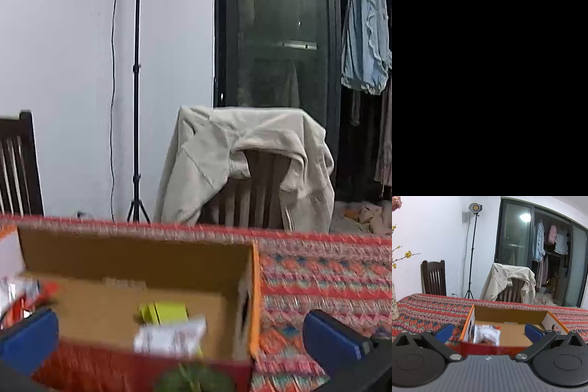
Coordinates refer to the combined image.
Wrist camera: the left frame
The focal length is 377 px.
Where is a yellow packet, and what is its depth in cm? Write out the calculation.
Pixel: (164, 312)
Endpoints: (139, 314), (187, 311)
Span in pixels = sqrt((187 - 139)^2 + (314 - 311)^2) = 48 px
Actual span: about 5.1 cm
Depth = focal length * actual span / span in pixels = 377 * 5.1 / 48 = 40.1 cm
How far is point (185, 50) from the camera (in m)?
1.790
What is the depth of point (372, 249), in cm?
60.2
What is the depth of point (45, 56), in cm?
127.3
